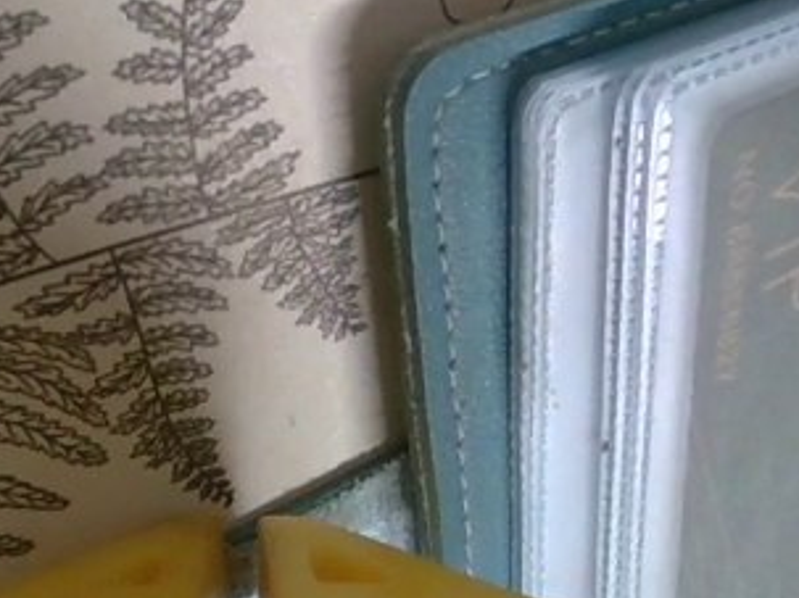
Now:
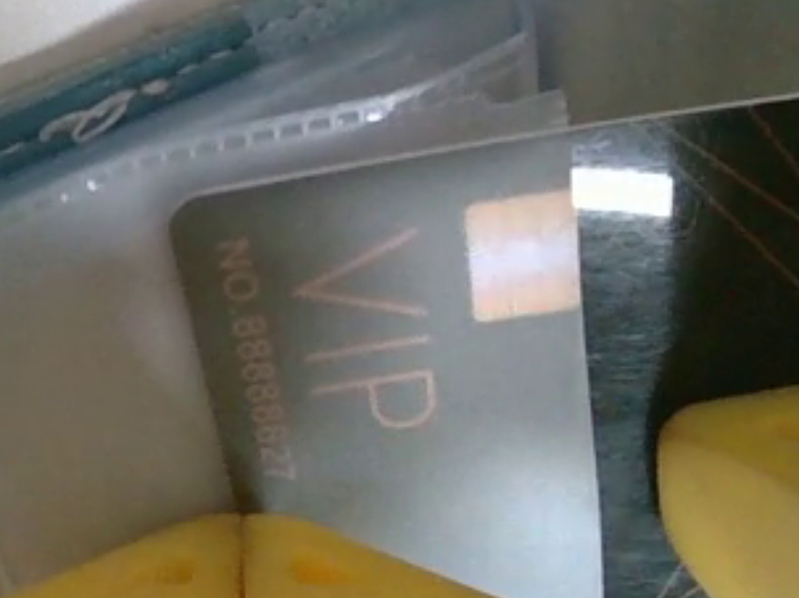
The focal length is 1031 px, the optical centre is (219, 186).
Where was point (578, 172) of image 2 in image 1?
out of view
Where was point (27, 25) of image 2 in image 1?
out of view
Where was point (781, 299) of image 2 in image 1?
out of view
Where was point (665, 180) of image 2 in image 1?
out of view
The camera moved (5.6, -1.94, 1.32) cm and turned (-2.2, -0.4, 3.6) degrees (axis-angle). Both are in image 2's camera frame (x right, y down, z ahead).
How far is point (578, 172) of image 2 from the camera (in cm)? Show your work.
Same point in image 1: out of view, so can't triangulate
Depth by eye ~ 7.7 cm
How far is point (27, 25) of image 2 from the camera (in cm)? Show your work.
Same point in image 1: out of view, so can't triangulate
Depth by eye ~ 7.8 cm
